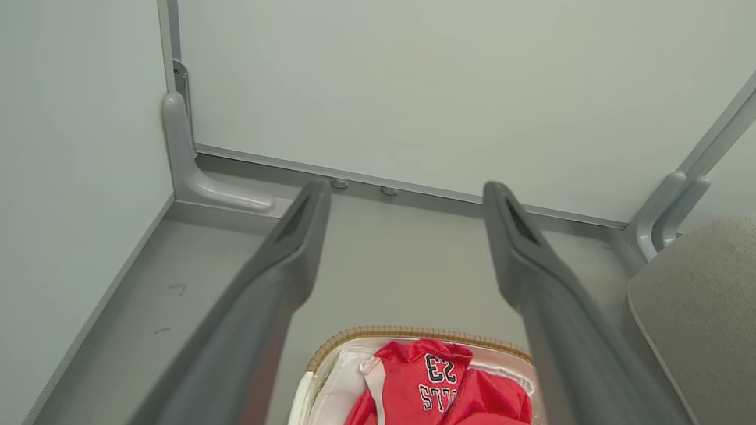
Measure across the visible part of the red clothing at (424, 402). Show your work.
Physical span ~ 19.6 cm
Endpoints: (357, 402), (530, 402)
Span in the image = 530 - 357 = 173 px
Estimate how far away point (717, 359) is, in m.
0.46
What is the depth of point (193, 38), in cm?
58.3
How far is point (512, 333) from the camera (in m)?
0.65
